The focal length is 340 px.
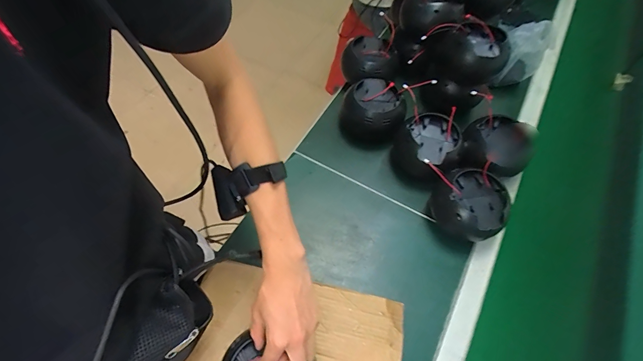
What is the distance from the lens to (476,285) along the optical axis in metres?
0.60

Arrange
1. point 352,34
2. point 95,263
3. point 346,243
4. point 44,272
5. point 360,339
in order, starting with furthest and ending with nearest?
1. point 352,34
2. point 346,243
3. point 360,339
4. point 95,263
5. point 44,272

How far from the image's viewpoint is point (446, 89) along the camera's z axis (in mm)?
745

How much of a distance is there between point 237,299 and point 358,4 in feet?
3.99

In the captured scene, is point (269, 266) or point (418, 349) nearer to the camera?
point (269, 266)

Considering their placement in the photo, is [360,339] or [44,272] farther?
[360,339]

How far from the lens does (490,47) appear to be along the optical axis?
0.66 metres

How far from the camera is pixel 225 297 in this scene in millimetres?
551

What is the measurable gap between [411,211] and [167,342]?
18.14 inches

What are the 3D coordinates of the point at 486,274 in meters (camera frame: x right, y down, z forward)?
(0.302, 0.173, 0.614)

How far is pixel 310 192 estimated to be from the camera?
0.67 m

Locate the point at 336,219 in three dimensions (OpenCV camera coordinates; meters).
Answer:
(0.030, 0.075, 0.649)

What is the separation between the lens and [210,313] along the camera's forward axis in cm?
41.9

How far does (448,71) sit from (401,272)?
1.462ft

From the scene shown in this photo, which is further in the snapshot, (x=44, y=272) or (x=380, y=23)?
(x=380, y=23)

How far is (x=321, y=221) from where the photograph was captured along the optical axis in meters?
0.64

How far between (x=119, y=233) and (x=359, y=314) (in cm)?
38.8

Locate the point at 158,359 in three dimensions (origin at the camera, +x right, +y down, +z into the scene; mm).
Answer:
(-179, 197, 367)

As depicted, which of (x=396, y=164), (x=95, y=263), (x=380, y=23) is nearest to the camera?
(x=95, y=263)

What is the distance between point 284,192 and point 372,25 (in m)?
1.09

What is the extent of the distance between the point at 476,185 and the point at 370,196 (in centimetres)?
19.3

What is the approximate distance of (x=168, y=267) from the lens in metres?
0.38

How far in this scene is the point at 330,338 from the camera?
52.9 cm
